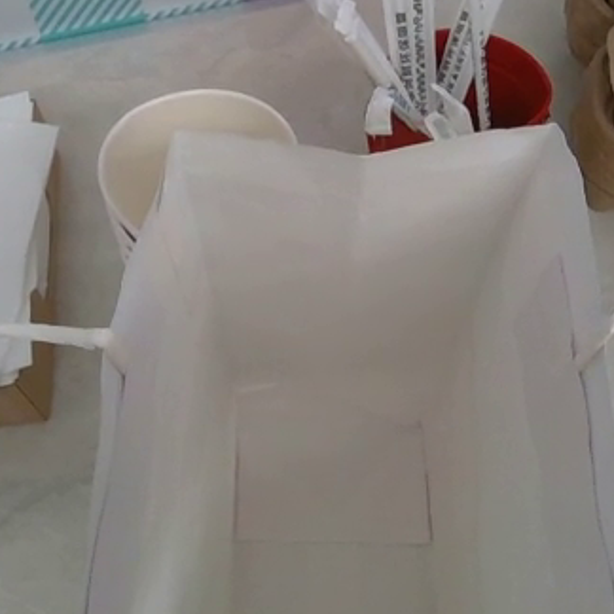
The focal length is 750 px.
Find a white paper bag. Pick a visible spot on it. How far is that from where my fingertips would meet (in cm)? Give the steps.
Where the fingertips would meet: pixel (302, 556), depth ≈ 9.3 cm
White paper bag: pixel (355, 520), depth ≈ 41.6 cm
Ahead = object depth − fingertip depth = 41.6 − 9.3 = 32.3 cm
Right of the fingertips ≈ 3.2 cm
Down from the fingertips ≈ 10.2 cm
Total distance = √(ahead² + right² + down²) = √(32.3² + 3.2² + 10.2²) = 34.0 cm
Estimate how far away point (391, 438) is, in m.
0.440
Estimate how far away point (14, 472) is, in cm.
43.0
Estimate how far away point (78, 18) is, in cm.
61.6
